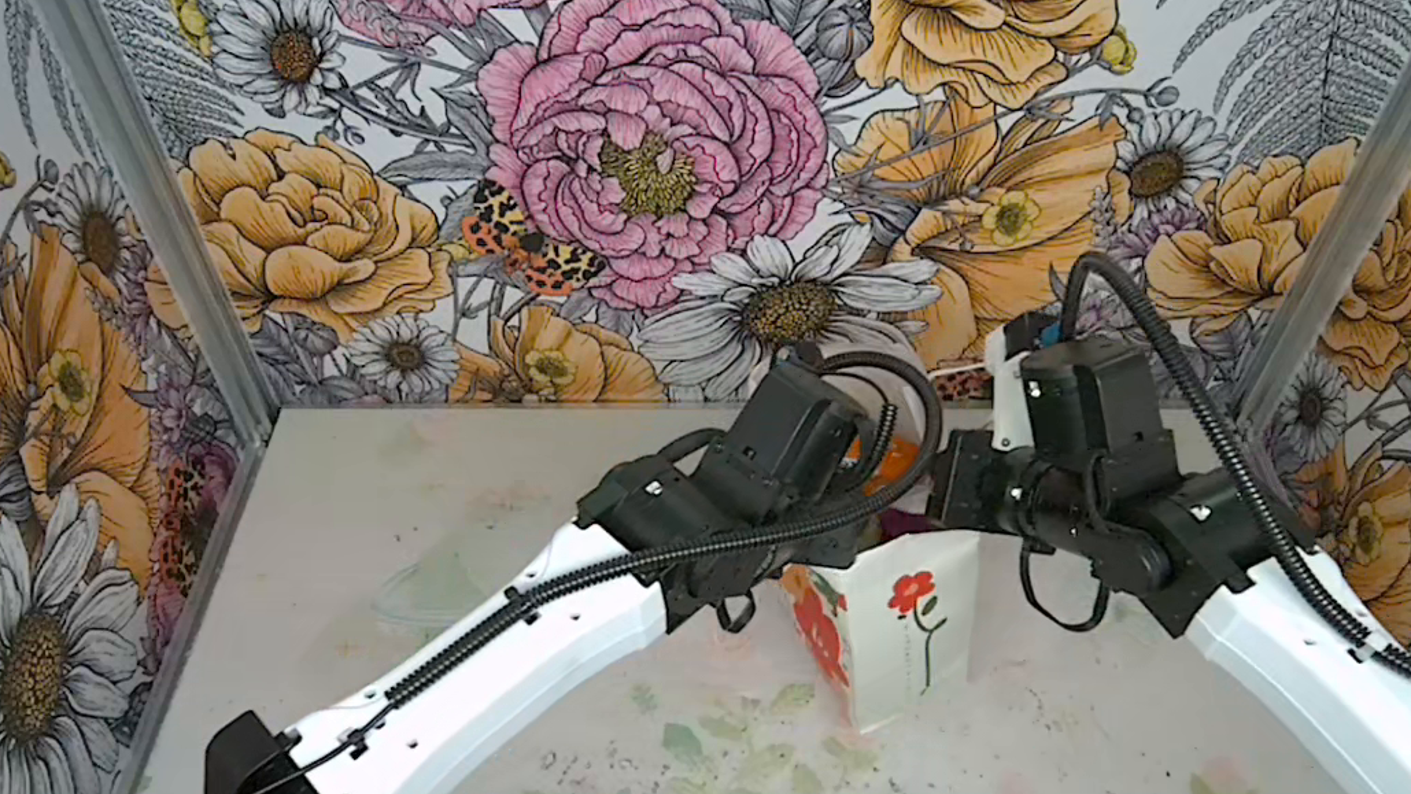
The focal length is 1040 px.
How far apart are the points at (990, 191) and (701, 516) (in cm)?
67.7
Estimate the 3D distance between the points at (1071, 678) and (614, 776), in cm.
45.6
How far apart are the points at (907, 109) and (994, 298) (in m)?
0.260
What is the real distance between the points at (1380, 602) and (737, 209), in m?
0.765
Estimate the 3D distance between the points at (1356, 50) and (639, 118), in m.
0.660
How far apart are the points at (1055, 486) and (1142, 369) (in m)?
0.089
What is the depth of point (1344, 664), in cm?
47.8
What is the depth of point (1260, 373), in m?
1.225
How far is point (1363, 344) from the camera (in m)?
1.082
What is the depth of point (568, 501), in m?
1.142
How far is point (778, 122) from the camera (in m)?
0.997
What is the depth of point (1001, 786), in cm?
93.8
